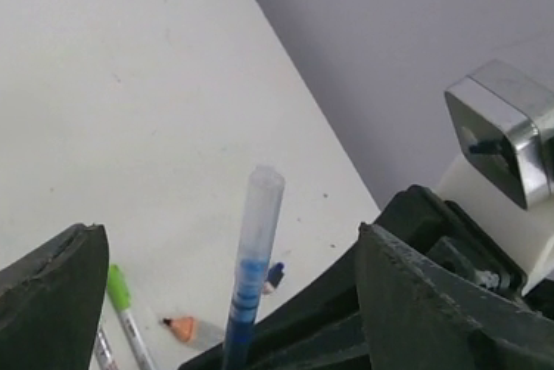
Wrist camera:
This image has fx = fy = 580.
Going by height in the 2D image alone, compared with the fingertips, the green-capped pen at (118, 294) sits lower.
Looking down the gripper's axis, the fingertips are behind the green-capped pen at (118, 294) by 0.145m.
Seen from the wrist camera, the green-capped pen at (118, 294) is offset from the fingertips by 0.094m left.
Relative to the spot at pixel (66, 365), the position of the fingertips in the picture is higher.
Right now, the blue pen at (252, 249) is 0.042m from the gripper tips.
